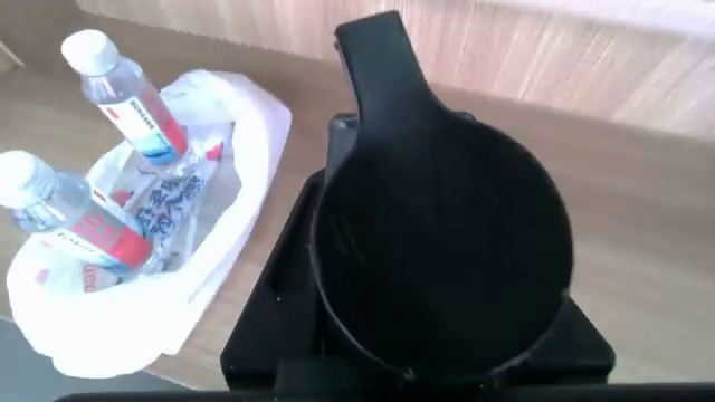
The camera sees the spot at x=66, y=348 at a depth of 33 centimetres.
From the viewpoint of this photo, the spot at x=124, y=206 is 44 centimetres away.
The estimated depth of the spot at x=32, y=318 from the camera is 33 centimetres.
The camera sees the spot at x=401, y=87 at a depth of 7 centimetres.
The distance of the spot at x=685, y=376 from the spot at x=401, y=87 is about 46 centimetres.
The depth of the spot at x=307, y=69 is 54 centimetres.
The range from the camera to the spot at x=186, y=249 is 43 centimetres.
